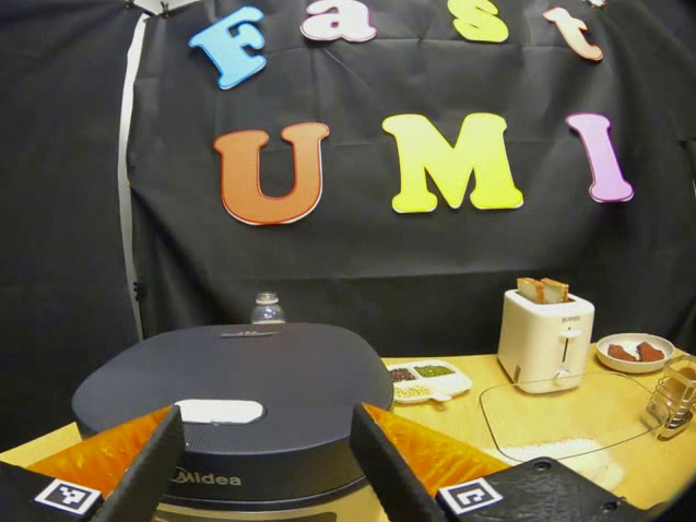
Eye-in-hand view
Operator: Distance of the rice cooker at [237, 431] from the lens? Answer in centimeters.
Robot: ~14.2 cm.
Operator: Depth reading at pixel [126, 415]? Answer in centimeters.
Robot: ~14.0 cm.
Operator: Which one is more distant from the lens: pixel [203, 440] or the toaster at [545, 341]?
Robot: The toaster at [545, 341].
